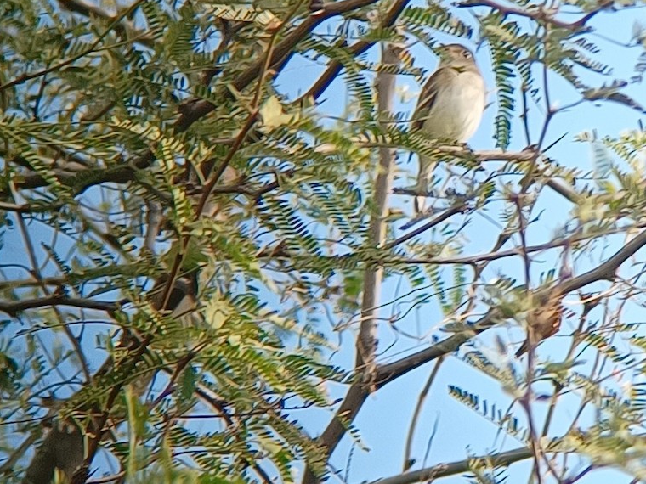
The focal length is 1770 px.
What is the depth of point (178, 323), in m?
0.826
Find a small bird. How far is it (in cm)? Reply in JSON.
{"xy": [448, 107], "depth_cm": 129.3}
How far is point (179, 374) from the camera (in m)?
0.838
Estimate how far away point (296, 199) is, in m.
0.866
